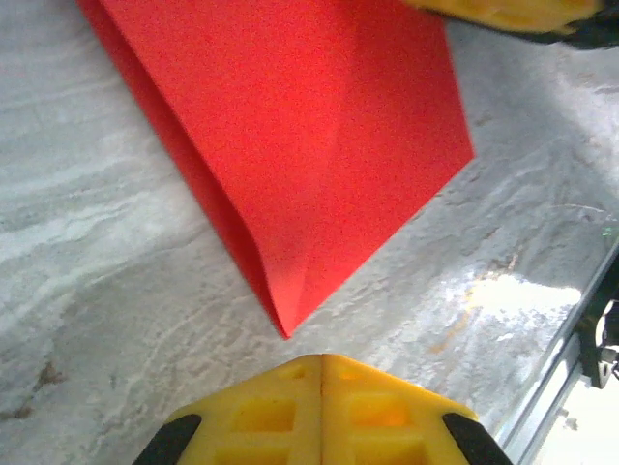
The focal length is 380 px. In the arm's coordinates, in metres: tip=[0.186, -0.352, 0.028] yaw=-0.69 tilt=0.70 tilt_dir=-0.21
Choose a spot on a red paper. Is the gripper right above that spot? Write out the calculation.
Red paper: at (308, 118)
Going straight down, the gripper lands at: (287, 354)
Offset right in the picture ≈ 0.005 m
Offset up in the picture ≈ 0.063 m
Picture right, in the arm's axes = (cos(yaw), sin(yaw)) = (cos(-0.69), sin(-0.69)) = (0.771, -0.637)
Picture up, in the arm's axes = (-sin(yaw), cos(yaw)) = (0.637, 0.771)
Move = offset right · picture right + offset up · picture up = 0.005 · (0.771, -0.637) + 0.063 · (0.637, 0.771) = (0.044, 0.045) m
New position = tip + move = (0.186, -0.352) + (0.044, 0.045) = (0.230, -0.307) m
Length of the move = √(0.044² + 0.045²) = 0.063 m
Lined up (within 0.02 m)? 0.063 ≥ 0.02, so no
